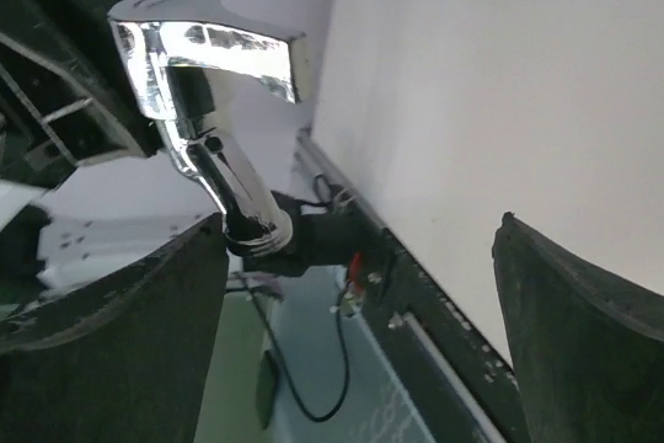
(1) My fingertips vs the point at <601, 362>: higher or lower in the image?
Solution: higher
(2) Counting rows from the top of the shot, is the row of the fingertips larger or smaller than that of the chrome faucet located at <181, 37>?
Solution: larger
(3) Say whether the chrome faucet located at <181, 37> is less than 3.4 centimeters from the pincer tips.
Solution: nope
